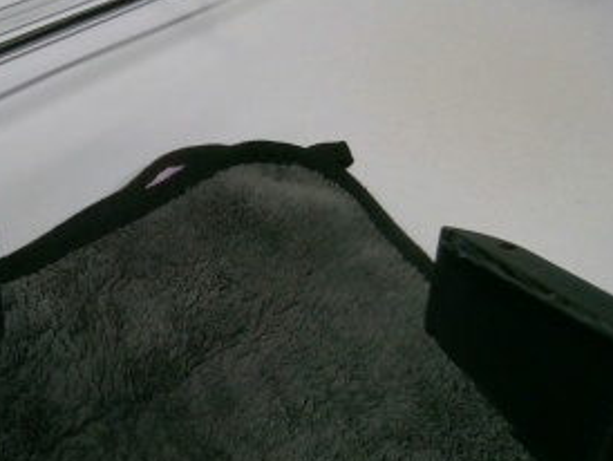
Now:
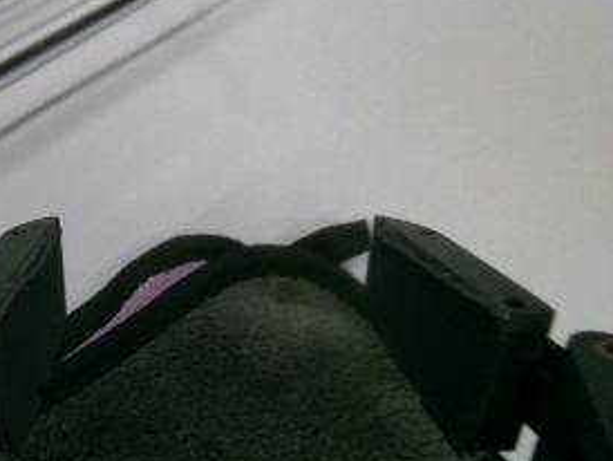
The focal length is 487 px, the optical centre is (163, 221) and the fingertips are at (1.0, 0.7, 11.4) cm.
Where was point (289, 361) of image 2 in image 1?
[287, 215]
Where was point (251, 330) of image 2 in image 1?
[255, 192]
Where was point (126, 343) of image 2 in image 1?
[150, 202]
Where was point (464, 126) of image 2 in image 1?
[423, 95]
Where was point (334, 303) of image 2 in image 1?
[322, 180]
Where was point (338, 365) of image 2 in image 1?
[328, 220]
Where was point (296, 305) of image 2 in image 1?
[291, 183]
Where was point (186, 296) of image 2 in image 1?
[200, 170]
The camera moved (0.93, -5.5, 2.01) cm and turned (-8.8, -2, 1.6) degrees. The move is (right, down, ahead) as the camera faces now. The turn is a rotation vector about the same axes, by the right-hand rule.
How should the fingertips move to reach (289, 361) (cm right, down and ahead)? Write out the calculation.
Match in image 1: (287, 215)
Lens distortion: small
With the camera's turn undone = (287, 215) rotated by (8.8, 2, -1.6) degrees = (306, 135)
Shift in y = 135 - 361 = -226 px
Pixels from centre = 135 - 221 = -86 px
Depth = (focal length * move down - pixels from centre * move ahead) / shift = (487 * (-5.5) - (-86) * 2.01) / (-226) = (-2678.5 - (-172.86)) / (-226) = -2505.64 / (-226) = 11.1 cm
Right of the camera = (x - centre x) * depth / focal length = (289 - 163) * 11.1 / 487 = 2.9 cm
Down from the camera = (y - centre y) * depth / focal length = (361 - 221) * 11.1 / 487 = 3.2 cm
From the fingertips = (right, down, depth) - fingertips = (2.9, 3.2, 11.1) - (1.0, 0.7, 11.4) = (1.9, 2.5, -0.3) cm
Between the fingers? no
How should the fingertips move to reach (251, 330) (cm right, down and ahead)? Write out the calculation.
Match in image 1: (255, 192)
Lens distortion: small
With the camera's turn undone = (255, 192) rotated by (8.8, 2, -1.6) degrees = (273, 112)
Shift in y = 112 - 330 = -218 px
Pixels from centre = 112 - 221 = -109 px
Depth = (focal length * move down - pixels from centre * move ahead) / shift = (487 * (-5.5) - (-109) * 2.01) / (-218) = (-2678.5 - (-219.09)) / (-218) = -2459.41 / (-218) = 11.3 cm
Right of the camera = (x - centre x) * depth / focal length = (251 - 163) * 11.3 / 487 = 2.0 cm
Down from the camera = (y - centre y) * depth / focal length = (330 - 221) * 11.3 / 487 = 2.5 cm
From the fingertips = (right, down, depth) - fingertips = (2.0, 2.5, 11.3) - (1.0, 0.7, 11.4) = (1.0, 1.8, -0.1) cm
Between the fingers? maybe
